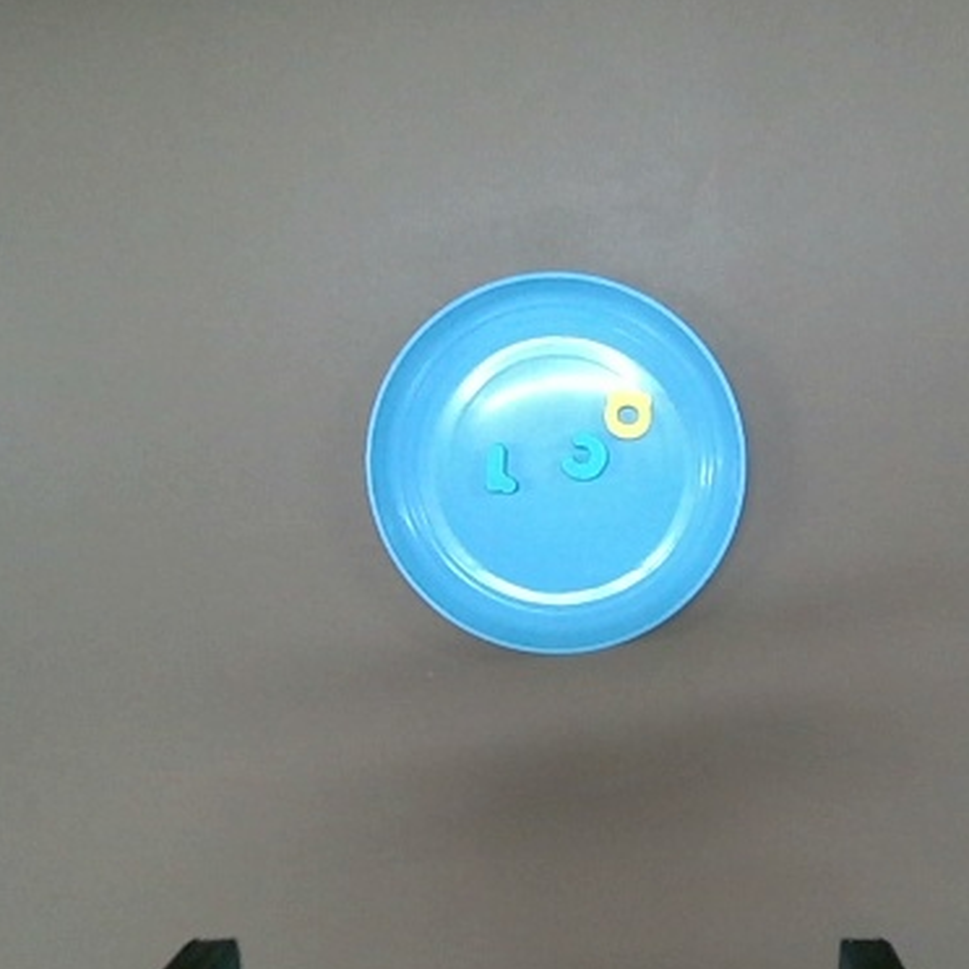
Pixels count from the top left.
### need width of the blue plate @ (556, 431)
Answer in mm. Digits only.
196

